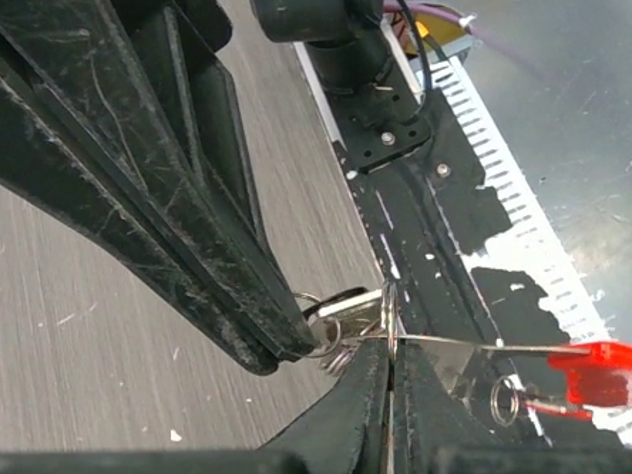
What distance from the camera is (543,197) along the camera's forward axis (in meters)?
0.448

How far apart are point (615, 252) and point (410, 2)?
30.2cm

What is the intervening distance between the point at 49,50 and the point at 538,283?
383 millimetres

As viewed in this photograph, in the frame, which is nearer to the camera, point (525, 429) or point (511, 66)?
point (525, 429)

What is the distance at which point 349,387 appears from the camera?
0.109 m

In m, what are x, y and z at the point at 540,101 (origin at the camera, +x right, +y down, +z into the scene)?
(0.181, -0.109, 0.483)

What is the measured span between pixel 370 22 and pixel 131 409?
34.4cm

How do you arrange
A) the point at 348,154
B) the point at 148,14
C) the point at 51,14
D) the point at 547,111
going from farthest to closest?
the point at 348,154, the point at 547,111, the point at 148,14, the point at 51,14

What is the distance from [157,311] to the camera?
523 mm

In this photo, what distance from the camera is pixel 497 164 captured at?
47.3cm

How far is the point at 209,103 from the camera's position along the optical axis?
15.5cm

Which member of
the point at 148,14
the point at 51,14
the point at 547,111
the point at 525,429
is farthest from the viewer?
the point at 547,111

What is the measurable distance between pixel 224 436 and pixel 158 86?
372 mm

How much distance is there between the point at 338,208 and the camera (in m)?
0.505

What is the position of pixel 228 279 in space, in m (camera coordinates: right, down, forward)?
(-0.016, 0.008, 0.117)

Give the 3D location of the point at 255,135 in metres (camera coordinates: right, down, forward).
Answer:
(-0.051, -0.089, 0.565)

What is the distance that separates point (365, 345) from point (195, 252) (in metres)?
0.047

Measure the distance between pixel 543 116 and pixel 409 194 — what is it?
0.123 metres

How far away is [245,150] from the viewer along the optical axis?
154mm

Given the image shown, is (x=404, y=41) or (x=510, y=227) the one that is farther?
(x=404, y=41)

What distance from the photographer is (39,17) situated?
3.89 inches

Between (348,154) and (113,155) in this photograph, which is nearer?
(113,155)

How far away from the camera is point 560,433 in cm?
37.6
